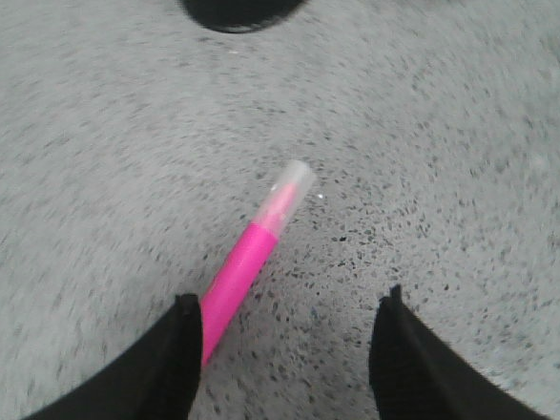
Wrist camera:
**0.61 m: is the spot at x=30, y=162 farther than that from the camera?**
no

